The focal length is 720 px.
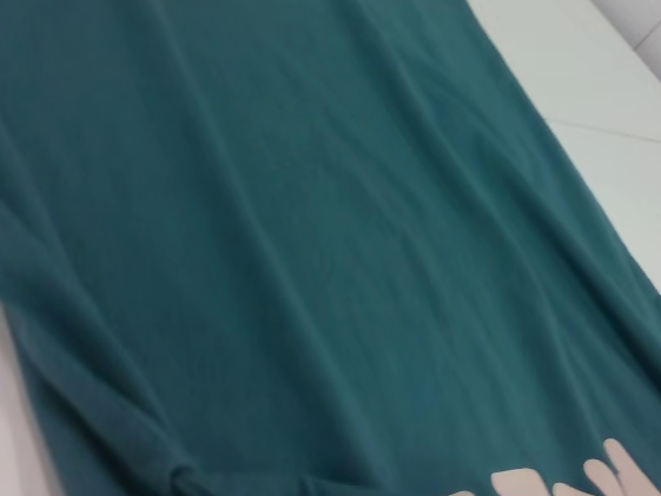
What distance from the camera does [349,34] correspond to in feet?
1.605

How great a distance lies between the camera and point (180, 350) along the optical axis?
252mm

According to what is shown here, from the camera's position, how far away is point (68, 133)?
29.1 centimetres

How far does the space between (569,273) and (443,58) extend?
207 millimetres

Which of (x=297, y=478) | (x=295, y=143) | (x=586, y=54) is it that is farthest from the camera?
(x=586, y=54)

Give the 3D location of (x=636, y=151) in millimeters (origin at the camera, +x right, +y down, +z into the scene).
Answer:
(283, -89, 664)

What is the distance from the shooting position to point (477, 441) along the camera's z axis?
30.2 centimetres

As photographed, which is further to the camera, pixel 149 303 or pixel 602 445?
pixel 602 445

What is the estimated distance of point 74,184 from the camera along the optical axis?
0.905 feet

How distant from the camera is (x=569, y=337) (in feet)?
1.285

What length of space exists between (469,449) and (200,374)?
0.390ft

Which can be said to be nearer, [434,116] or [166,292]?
[166,292]

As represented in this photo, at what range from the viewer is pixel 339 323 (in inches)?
11.98

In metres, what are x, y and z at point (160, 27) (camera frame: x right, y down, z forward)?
(-0.087, -0.114, 0.373)

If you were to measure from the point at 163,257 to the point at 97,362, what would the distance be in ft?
0.198

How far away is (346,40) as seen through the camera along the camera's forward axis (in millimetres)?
484

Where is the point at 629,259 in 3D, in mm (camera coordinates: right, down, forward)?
(204, 8, 492)

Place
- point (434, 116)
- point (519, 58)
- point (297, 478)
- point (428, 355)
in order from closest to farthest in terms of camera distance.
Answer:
point (297, 478) < point (428, 355) < point (434, 116) < point (519, 58)

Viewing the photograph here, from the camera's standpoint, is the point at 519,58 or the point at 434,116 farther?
the point at 519,58

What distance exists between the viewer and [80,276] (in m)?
0.249

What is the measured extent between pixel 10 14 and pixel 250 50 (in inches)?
5.20

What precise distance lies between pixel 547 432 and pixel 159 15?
11.20 inches

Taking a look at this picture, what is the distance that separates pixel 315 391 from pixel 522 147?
1.034 ft
